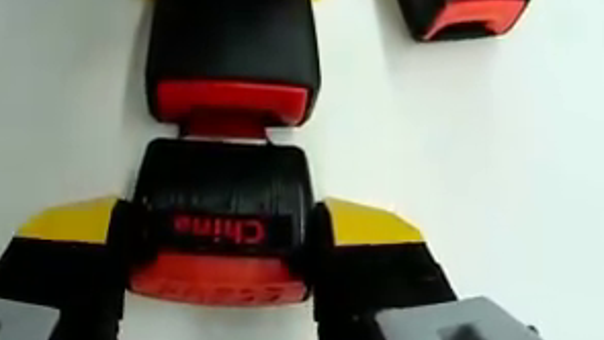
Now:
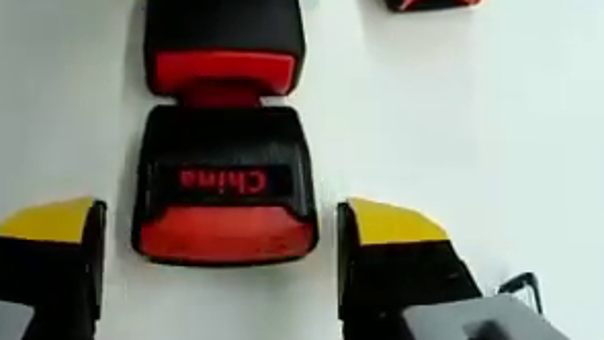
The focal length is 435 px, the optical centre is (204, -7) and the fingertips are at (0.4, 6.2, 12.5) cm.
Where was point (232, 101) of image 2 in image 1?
[237, 133]
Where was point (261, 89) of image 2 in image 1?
[269, 120]
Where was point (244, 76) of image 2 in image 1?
[252, 108]
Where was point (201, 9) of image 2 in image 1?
[208, 35]
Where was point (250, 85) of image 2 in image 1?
[258, 116]
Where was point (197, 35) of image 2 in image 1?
[202, 63]
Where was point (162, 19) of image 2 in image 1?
[166, 44]
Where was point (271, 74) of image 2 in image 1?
[281, 106]
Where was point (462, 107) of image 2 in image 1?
[483, 145]
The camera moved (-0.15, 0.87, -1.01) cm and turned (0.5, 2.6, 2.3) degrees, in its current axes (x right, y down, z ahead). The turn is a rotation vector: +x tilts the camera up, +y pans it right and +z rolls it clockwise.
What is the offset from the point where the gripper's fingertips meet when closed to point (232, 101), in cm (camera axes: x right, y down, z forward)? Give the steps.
Match in image 1: (237, 133)
Lens distortion: too large to triangulate
Estimated depth ≈ 13.1 cm
Right of the camera = (x - centre x) × depth / focal length = (232 - 204) × 13.1 / 435 = 0.8 cm
Down from the camera = (y - centre y) × depth / focal length = (101 - (-7)) × 13.1 / 435 = 3.3 cm
Offset = (right, down, depth) - fingertips = (0.8, 3.3, 13.1) - (0.4, 6.2, 12.5) = (0.4, -2.9, 0.6) cm
If I closed now, would that point be between the fingertips? no
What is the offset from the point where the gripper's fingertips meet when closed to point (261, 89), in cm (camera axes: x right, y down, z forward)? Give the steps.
Match in image 1: (269, 120)
Lens distortion: too large to triangulate
Estimated depth ≈ 13.7 cm
Right of the camera = (x - centre x) × depth / focal length = (261 - 204) × 13.7 / 435 = 1.8 cm
Down from the camera = (y - centre y) × depth / focal length = (89 - (-7)) × 13.7 / 435 = 3.0 cm
Offset = (right, down, depth) - fingertips = (1.8, 3.0, 13.7) - (0.4, 6.2, 12.5) = (1.4, -3.2, 1.2) cm
If I closed now, would that point be between the fingertips? no
